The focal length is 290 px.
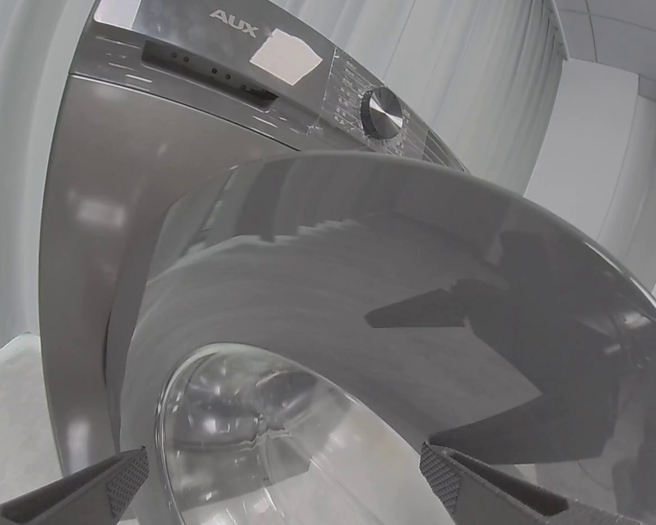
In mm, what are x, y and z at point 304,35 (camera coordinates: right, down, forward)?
(-15, -225, 254)

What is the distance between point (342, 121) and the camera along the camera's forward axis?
30.8 cm

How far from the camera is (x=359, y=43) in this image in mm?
907

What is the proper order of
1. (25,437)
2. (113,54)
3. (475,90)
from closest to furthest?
(113,54) < (25,437) < (475,90)

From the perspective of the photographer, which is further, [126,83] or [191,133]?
[191,133]

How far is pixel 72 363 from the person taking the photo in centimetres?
22.1

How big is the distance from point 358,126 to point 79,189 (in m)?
0.286

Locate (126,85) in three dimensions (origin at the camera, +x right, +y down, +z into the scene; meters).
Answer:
(-0.148, -0.146, 0.180)

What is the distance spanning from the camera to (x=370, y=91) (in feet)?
1.045

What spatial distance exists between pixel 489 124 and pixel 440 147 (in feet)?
4.484

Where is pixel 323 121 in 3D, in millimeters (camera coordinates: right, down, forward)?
(-2, -146, 296)

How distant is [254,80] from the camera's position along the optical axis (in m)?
0.234

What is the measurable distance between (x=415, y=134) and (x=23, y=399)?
1040 millimetres

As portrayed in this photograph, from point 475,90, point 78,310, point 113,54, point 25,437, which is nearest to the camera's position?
point 113,54

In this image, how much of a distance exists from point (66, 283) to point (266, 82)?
0.257 meters

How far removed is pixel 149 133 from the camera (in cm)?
20.7

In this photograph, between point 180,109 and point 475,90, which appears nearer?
point 180,109

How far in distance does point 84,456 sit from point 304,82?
535 millimetres

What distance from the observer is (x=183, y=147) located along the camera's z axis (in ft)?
0.751

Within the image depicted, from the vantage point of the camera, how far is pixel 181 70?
202 mm

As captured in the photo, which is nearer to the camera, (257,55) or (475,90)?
(257,55)

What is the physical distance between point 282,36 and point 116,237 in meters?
0.240

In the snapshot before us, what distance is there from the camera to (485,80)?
51.53 inches
